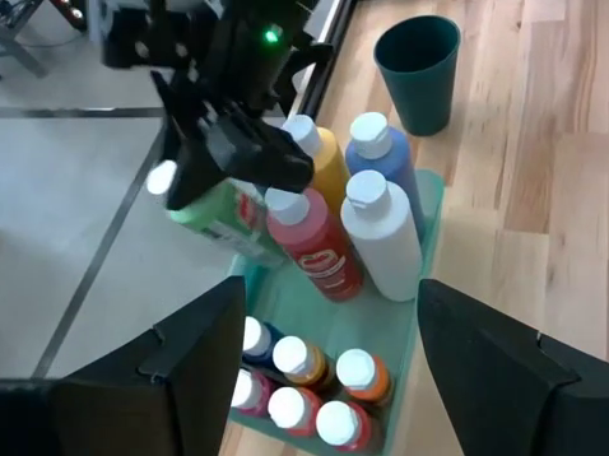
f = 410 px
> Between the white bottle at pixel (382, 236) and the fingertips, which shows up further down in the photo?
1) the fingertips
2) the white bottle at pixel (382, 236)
1
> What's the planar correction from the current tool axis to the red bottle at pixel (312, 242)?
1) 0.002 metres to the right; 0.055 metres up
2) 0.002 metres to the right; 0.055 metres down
2
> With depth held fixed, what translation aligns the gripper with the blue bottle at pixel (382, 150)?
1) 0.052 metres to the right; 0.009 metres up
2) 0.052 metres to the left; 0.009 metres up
1
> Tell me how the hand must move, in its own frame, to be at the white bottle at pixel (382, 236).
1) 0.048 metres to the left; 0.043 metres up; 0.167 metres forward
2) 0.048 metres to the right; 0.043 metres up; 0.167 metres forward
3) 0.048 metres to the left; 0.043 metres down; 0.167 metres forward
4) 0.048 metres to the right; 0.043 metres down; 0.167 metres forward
4
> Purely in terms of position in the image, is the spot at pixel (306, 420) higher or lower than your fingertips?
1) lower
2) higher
1
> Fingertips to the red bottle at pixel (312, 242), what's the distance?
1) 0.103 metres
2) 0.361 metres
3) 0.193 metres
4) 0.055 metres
3
